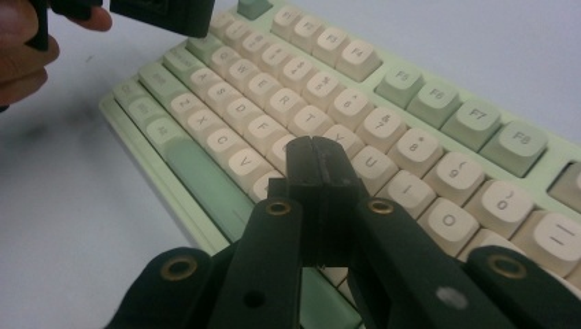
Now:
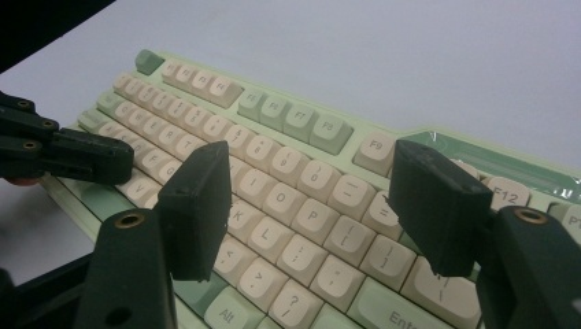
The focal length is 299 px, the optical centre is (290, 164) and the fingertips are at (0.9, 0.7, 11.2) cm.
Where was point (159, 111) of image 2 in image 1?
[269, 67]
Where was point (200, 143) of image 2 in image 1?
[328, 121]
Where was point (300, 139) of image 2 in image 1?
[466, 144]
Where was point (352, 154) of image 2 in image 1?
[548, 181]
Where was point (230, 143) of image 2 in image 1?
[373, 130]
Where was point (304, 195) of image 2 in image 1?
[480, 224]
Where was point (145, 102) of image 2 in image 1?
[252, 52]
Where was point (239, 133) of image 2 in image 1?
[386, 119]
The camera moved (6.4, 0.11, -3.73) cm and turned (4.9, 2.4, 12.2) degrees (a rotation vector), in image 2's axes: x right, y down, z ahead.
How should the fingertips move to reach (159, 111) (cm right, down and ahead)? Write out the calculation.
Same point in image 1: (269, 67)
Lens distortion: small
Corrected for the turn = (269, 67) rotated by (-4.9, -2.4, -12.2) degrees = (240, 102)
Shift in x = 240 - 159 = 81 px
Pixels from centre = 240 - 290 = -50 px
Depth = (focal length × move right - pixels from centre × move ahead) / shift = (299 × 6.4 - (-50) × (-3.73)) / 81 = (1913.6 - 186.5) / 81 = 1727.1 / 81 = 21.3 cm
Right of the camera = (x - centre x) × depth / focal length = (159 - 290) × 21.3 / 299 = -9.3 cm
Down from the camera = (y - centre y) × depth / focal length = (111 - 164) × 21.3 / 299 = -3.8 cm
Offset = (right, down, depth) - fingertips = (-9.3, -3.8, 21.3) - (0.9, 0.7, 11.2) = (-10.2, -4.5, 10.1) cm
Between the fingers? no
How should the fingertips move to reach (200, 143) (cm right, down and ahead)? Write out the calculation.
Same point in image 1: (328, 121)
Lens distortion: small
Corrected for the turn = (328, 121) rotated by (-4.9, -2.4, -12.2) degrees = (308, 141)
Shift in x = 308 - 200 = 108 px
Pixels from centre = 308 - 290 = 18 px
Depth = (focal length × move right - pixels from centre × move ahead) / shift = (299 × 6.4 - 18 × (-3.73)) / 108 = (1913.6 - (-67.14)) / 108 = 1980.74 / 108 = 18.3 cm
Right of the camera = (x - centre x) × depth / focal length = (200 - 290) × 18.3 / 299 = -5.5 cm
Down from the camera = (y - centre y) × depth / focal length = (143 - 164) × 18.3 / 299 = -1.3 cm
Offset = (right, down, depth) - fingertips = (-5.5, -1.3, 18.3) - (0.9, 0.7, 11.2) = (-6.4, -2.0, 7.1) cm
Between the fingers? no
